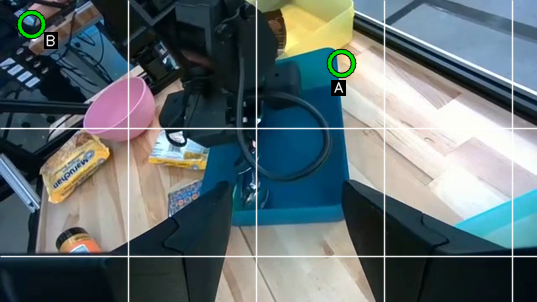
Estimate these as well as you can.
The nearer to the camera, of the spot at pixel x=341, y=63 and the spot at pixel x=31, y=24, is the spot at pixel x=341, y=63.
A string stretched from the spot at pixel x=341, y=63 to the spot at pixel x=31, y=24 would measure 65.4 inches.
